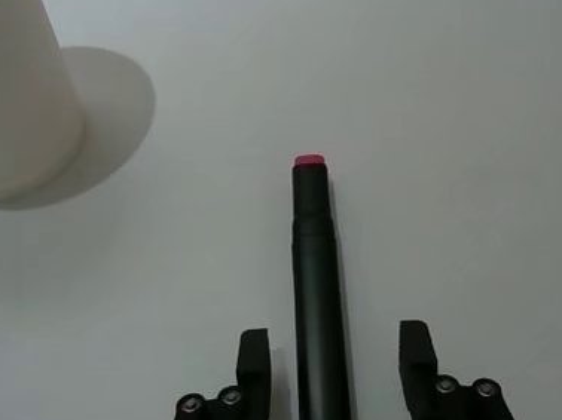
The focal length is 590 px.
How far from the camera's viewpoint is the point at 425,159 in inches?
9.81

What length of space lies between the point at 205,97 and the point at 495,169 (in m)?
0.135

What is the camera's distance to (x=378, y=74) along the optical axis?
0.274 metres

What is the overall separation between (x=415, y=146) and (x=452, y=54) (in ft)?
0.193

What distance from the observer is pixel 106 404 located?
0.213 meters

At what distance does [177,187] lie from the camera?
0.254 m

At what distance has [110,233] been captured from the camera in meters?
0.247

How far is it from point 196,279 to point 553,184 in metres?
0.151

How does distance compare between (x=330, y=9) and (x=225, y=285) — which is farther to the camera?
(x=330, y=9)

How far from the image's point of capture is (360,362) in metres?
0.208

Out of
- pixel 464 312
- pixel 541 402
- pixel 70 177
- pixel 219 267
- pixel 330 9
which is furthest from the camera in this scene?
pixel 330 9

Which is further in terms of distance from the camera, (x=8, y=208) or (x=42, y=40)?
(x=8, y=208)

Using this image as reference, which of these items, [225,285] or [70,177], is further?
[70,177]

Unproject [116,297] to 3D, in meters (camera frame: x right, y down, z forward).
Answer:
(-0.063, 0.034, 0.233)

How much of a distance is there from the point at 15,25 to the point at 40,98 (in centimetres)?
3.3

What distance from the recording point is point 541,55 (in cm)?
27.1

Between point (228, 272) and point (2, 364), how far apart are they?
0.088 meters

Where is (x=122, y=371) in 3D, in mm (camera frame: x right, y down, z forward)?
(-57, 58, 218)

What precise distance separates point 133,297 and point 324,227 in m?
0.080

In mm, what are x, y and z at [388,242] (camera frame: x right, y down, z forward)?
(43, 13, 232)

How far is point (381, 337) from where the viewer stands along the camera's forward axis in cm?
21.2

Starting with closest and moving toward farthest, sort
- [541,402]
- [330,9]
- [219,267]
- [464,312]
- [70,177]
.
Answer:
1. [541,402]
2. [464,312]
3. [219,267]
4. [70,177]
5. [330,9]

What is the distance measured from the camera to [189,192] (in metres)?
0.252
